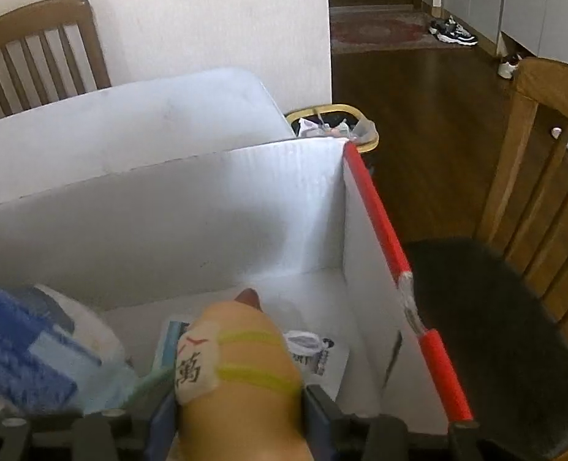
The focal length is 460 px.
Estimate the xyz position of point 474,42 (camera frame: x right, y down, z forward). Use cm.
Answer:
(110.9, -110.8, 232.4)

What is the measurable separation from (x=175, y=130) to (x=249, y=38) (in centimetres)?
84.0

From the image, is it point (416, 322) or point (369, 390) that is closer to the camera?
point (416, 322)

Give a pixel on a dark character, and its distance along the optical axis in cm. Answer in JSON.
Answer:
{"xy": [246, 390], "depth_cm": 12.4}

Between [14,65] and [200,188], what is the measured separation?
1.094 m

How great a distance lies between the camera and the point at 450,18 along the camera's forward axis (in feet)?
8.203

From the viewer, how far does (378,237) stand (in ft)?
0.664

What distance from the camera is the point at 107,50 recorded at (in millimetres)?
1102

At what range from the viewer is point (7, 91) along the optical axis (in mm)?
1038

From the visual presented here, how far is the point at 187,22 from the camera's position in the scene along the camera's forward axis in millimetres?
1110

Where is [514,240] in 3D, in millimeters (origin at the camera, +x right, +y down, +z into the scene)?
(386, 7, 695)

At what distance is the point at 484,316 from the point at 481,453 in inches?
24.79

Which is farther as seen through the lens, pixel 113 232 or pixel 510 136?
pixel 510 136

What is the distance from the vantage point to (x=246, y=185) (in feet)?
0.827

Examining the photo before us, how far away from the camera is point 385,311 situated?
0.209m

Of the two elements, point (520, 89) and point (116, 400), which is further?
point (520, 89)

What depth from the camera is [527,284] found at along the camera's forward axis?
67.5cm

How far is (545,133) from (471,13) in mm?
1019
